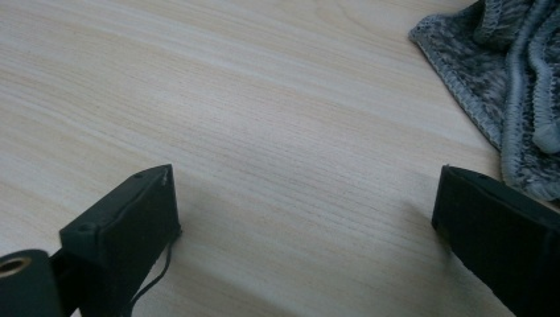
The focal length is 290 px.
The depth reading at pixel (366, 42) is fourteen centimetres.
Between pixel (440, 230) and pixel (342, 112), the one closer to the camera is pixel (440, 230).
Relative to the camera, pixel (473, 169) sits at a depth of eleven centimetres.
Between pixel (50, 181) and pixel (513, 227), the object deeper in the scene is pixel (50, 181).
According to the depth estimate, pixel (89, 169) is eleven centimetres from the camera.
